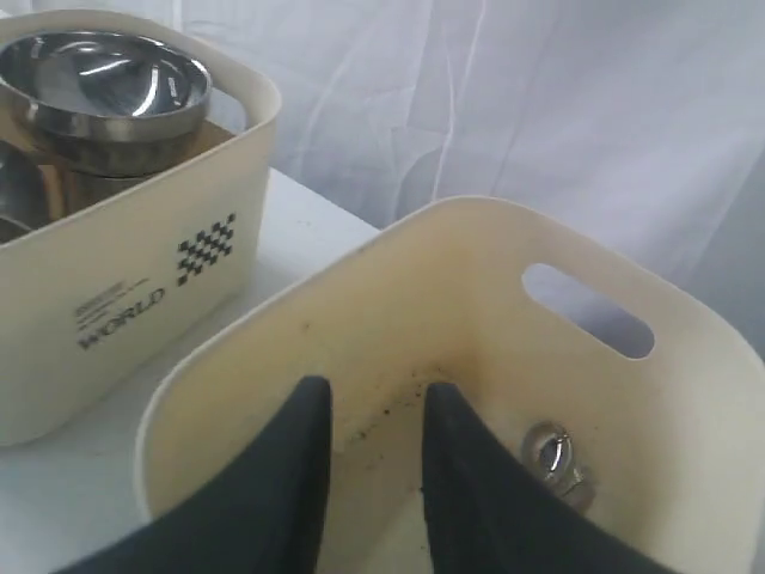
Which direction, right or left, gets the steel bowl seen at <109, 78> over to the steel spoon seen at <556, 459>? Right.
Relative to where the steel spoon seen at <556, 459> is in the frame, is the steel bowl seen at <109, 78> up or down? Up.
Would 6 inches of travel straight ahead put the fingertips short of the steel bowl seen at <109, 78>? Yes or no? Yes.
